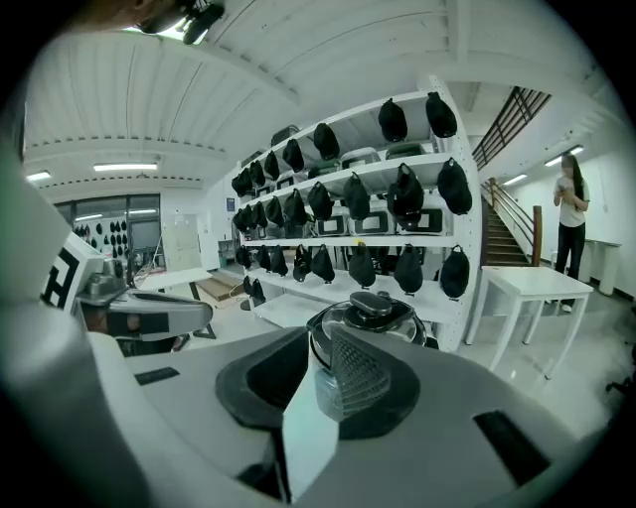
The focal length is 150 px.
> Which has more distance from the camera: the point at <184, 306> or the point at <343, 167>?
point at <343, 167>
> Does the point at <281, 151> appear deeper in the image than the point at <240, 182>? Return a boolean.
False
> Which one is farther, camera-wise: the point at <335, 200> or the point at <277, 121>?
point at <277, 121>
